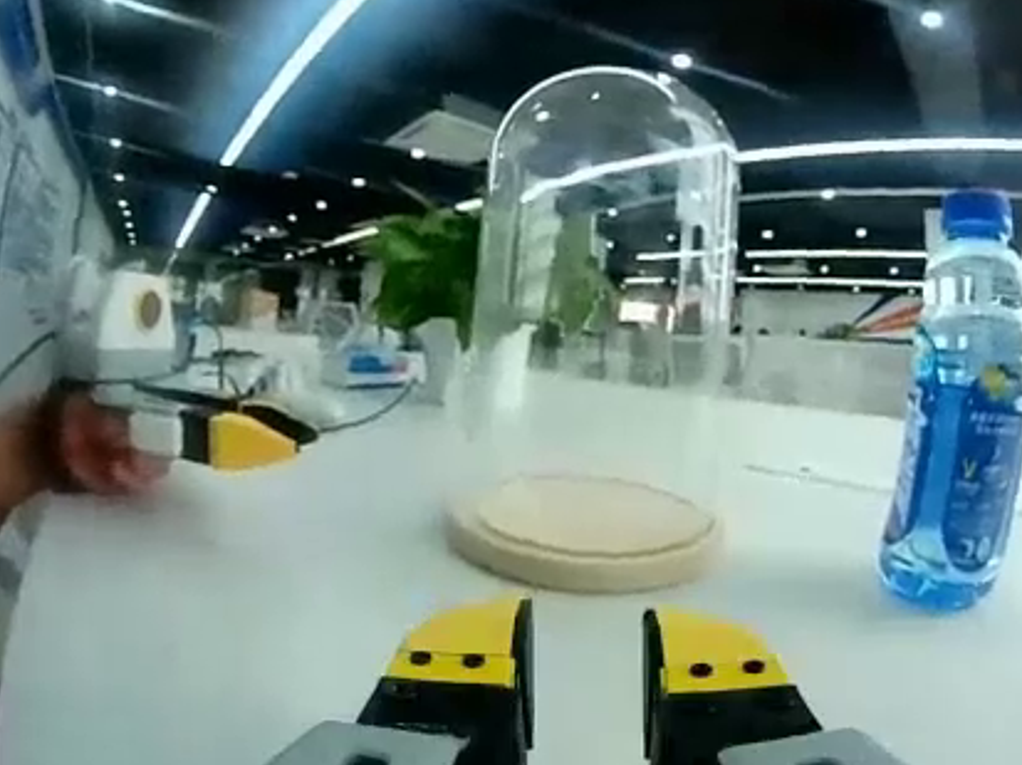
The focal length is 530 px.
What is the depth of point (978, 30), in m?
2.002
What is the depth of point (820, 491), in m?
0.421
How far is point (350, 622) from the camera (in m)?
0.174
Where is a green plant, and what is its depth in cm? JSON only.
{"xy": [429, 248], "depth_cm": 63.4}
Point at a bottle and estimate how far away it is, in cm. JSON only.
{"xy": [973, 367], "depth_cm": 19.1}
